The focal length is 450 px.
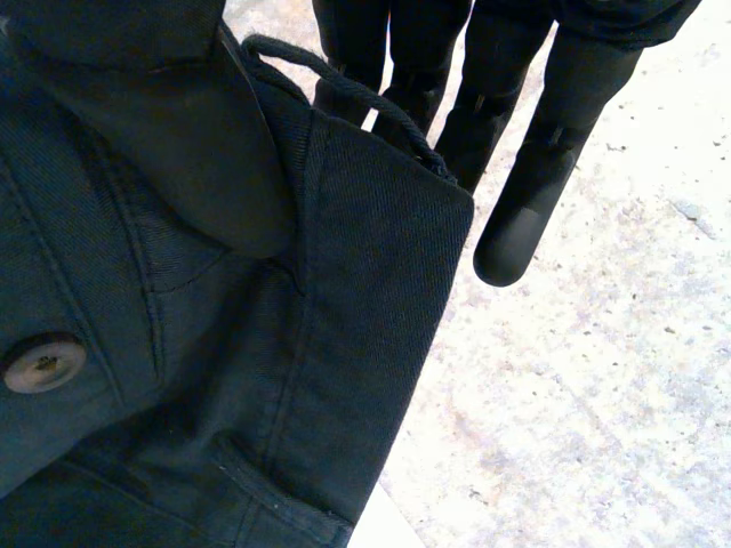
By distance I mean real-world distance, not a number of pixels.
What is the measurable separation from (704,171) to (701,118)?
0.229 ft

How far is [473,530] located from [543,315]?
318 millimetres

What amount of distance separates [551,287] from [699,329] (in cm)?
18.0

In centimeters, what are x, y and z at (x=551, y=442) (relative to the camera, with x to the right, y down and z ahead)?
(25.6, 23.3, 60.4)

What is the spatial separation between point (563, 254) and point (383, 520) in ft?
1.52

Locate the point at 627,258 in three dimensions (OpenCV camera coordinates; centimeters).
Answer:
(35.1, -1.5, 58.9)

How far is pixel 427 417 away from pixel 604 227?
362 millimetres

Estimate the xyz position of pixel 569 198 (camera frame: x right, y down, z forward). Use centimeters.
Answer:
(28.7, -10.0, 61.8)

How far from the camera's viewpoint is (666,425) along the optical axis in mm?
560

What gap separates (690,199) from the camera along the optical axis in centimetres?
57.4

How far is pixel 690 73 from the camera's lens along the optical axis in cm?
58.0

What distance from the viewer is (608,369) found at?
0.59 m

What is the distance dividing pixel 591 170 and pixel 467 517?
0.51 metres

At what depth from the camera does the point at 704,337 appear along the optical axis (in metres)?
0.55

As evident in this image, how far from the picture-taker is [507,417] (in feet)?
2.05

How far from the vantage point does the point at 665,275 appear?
573 mm

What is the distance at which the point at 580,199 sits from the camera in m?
0.61

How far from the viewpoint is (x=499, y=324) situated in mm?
636
